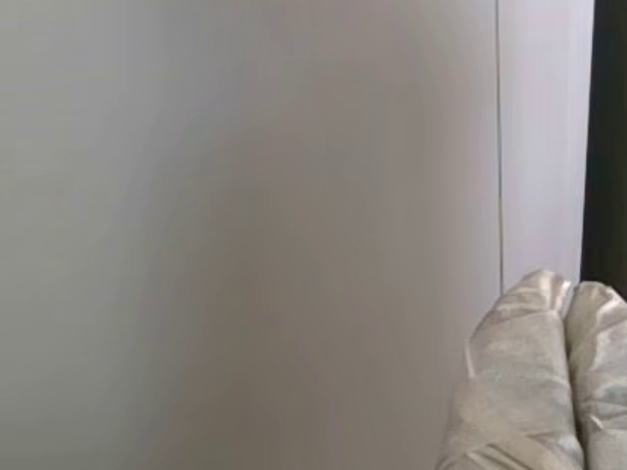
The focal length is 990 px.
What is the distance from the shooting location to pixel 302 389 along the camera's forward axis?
23.19 inches

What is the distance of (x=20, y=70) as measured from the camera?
1.380 feet

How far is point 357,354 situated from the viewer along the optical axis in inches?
23.49

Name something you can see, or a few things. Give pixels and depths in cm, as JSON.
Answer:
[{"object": "cabinet", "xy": [8, 268], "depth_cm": 45.9}]

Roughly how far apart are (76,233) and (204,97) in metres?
0.084

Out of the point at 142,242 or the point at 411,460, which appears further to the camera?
the point at 411,460

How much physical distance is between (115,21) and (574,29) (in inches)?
10.21

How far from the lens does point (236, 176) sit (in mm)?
492

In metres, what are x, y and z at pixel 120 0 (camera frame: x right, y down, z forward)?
(-0.075, -0.091, 0.427)

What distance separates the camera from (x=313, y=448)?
0.621m

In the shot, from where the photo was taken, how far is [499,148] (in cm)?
57.2

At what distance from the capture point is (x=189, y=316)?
520mm

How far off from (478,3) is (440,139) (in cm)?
7.4

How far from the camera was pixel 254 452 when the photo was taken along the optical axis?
0.595 meters

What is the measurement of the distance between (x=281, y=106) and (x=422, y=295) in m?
0.170

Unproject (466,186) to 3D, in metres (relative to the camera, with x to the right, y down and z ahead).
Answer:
(0.089, -0.027, 0.573)
